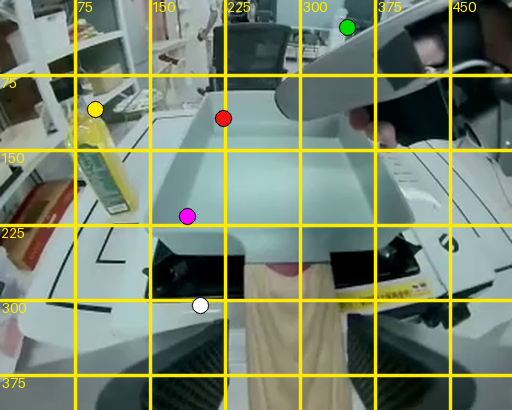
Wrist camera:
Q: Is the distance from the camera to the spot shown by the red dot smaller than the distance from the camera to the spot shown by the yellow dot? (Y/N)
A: Y
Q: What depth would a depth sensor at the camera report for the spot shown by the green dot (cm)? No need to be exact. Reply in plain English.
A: Looks like 417 cm.
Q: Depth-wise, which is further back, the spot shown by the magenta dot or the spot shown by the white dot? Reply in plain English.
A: The spot shown by the magenta dot lies farther out.
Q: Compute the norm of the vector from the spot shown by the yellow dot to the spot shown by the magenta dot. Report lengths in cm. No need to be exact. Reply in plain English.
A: That's roughly 175 cm.
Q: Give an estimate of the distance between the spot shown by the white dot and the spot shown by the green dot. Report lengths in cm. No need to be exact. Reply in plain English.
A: Roughly 622 cm in a straight line.
